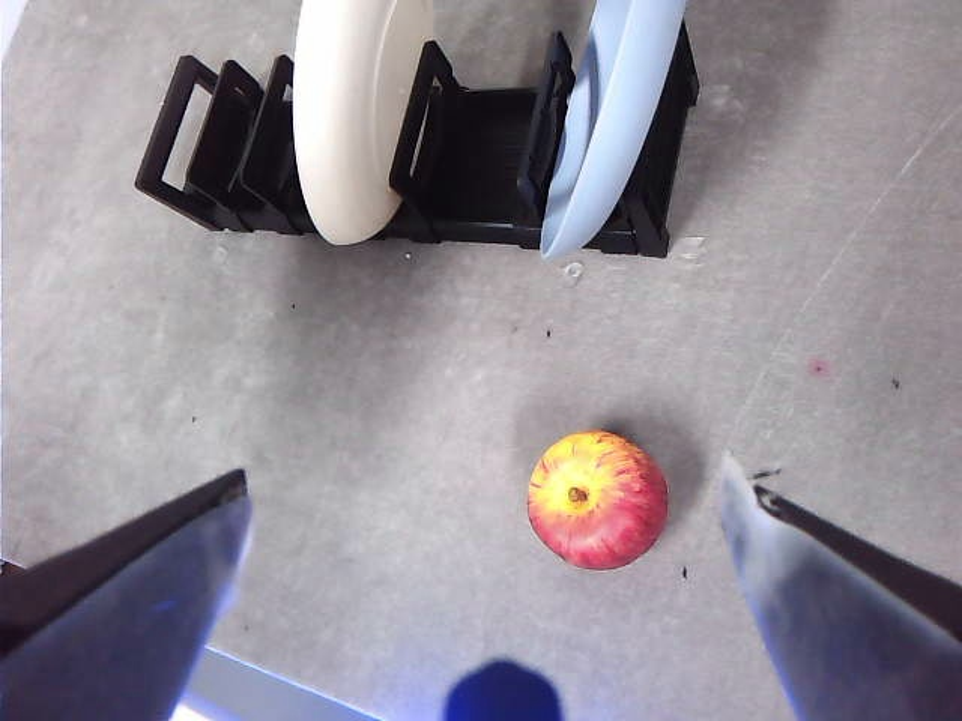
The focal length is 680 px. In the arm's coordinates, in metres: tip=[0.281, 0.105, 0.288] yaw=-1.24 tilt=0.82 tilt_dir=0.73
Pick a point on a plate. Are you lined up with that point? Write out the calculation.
Plate: pixel (358, 45)
Going straight down, the gripper lands at: (678, 574)
Offset right in the picture ≈ -0.110 m
Offset up in the picture ≈ 0.240 m
Picture right, in the arm's axes = (cos(yaw), sin(yaw)) = (cos(-1.24), sin(-1.24)) = (0.325, -0.946)
Picture up, in the arm's axes = (-sin(yaw), cos(yaw)) = (0.946, 0.325)
Move = offset right * picture right + offset up * picture up = -0.110 * (0.325, -0.946) + 0.240 * (0.946, 0.325) = (0.191, 0.182) m
Target = tip + move = (0.281, 0.105) + (0.191, 0.182) = (0.472, 0.287) m
Distance to move = sqrt(0.191^2 + 0.182^2) = 0.264 m
Lined up (within 0.02 m)? 0.264 >= 0.02, so no
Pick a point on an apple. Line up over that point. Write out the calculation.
Apple: pixel (595, 488)
Going straight down, the gripper lands at: (678, 574)
Offset right in the picture ≈ -0.029 m
Offset up in the picture ≈ 0.038 m
Picture right, in the arm's axes = (cos(yaw), sin(yaw)) = (cos(-1.24), sin(-1.24)) = (0.325, -0.946)
Picture up, in the arm's axes = (-sin(yaw), cos(yaw)) = (0.946, 0.325)
Move = offset right * picture right + offset up * picture up = -0.029 * (0.325, -0.946) + 0.038 * (0.946, 0.325) = (0.027, 0.040) m
Target = tip + move = (0.281, 0.105) + (0.027, 0.040) = (0.308, 0.145) m
Distance to move = sqrt(0.027^2 + 0.040^2) = 0.048 m
Lined up already (within 0.02 m)? 0.048 >= 0.02, so no
